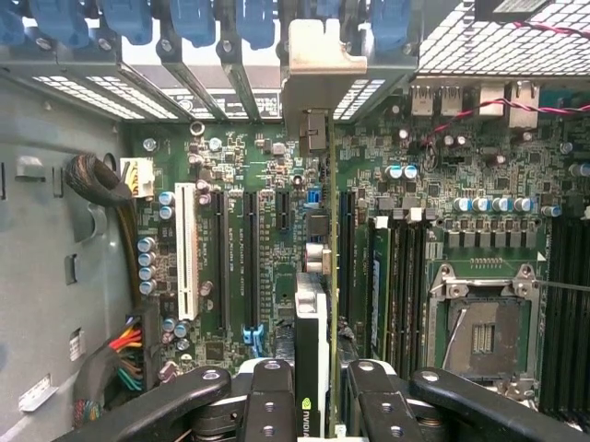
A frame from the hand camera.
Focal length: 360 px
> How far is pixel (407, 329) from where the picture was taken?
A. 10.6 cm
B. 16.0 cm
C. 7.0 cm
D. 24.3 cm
D
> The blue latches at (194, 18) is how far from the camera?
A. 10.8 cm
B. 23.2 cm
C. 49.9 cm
A
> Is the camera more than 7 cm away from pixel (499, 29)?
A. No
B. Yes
B
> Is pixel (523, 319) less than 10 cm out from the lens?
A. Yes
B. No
B
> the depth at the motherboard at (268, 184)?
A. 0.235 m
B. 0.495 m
A
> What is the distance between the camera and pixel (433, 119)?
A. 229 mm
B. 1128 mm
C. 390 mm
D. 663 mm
A
